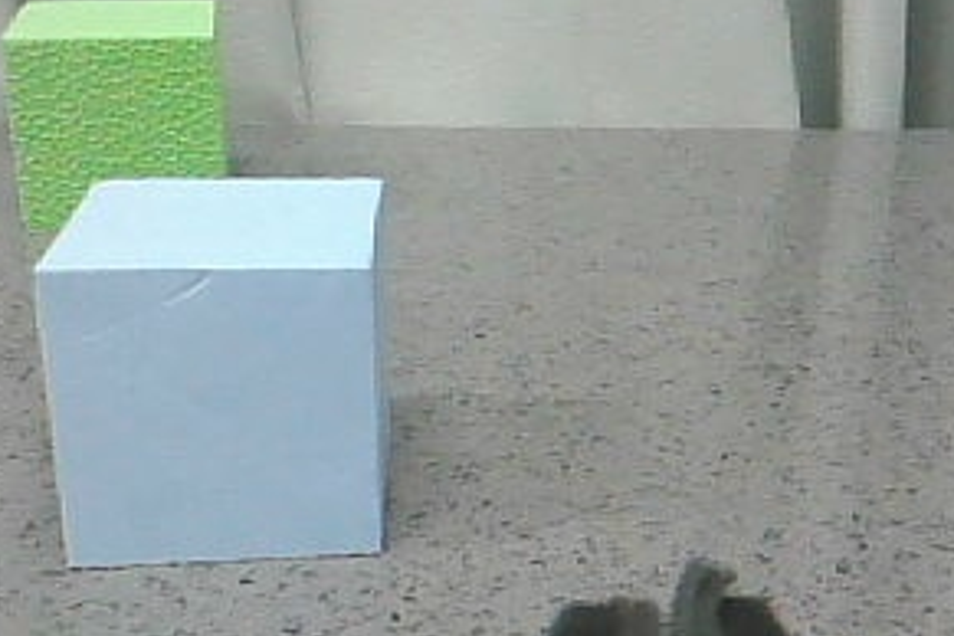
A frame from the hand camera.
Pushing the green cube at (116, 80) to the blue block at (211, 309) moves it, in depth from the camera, closer
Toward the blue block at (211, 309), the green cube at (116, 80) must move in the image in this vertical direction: down.
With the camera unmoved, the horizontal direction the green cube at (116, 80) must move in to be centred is right.
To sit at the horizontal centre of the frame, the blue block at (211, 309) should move right.
